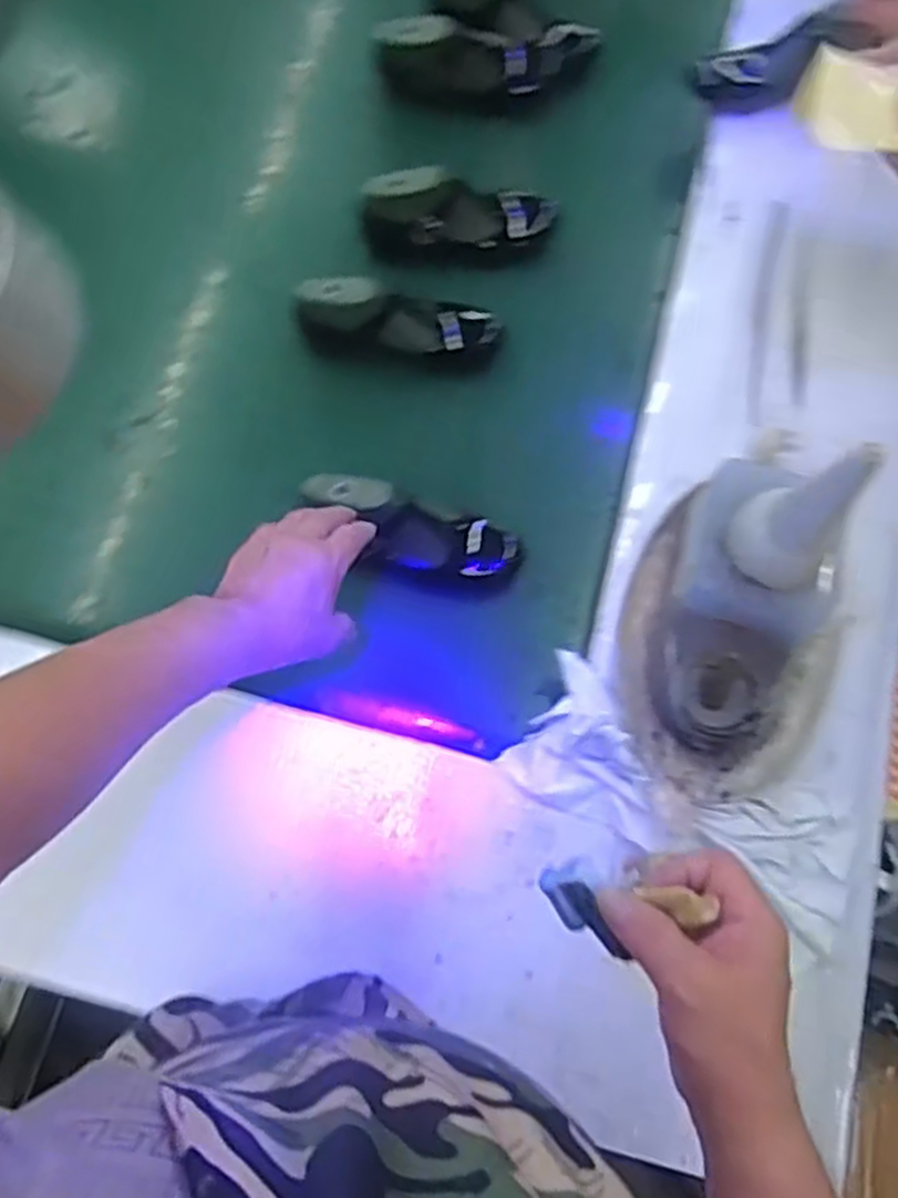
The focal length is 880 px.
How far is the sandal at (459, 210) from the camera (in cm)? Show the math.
Endpoints: (359, 209), (558, 219)
True size ≈ 20.4 cm
Size in the image = √((558 - 359)² + (219 - 209)²) = 199 px
Distance = focal length · true size / size in the image = 880 · 20.4 / 199 = 90.2 cm
